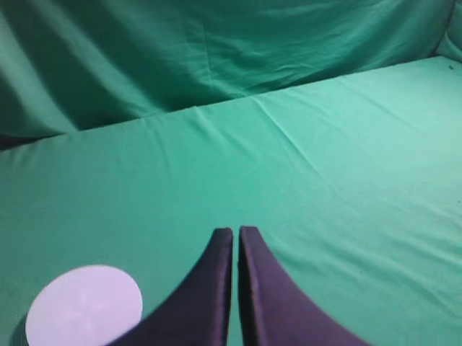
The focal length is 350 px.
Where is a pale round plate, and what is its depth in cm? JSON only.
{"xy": [89, 306], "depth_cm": 40.2}
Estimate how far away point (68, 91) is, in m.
0.68
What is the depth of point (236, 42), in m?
0.75
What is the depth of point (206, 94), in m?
0.80
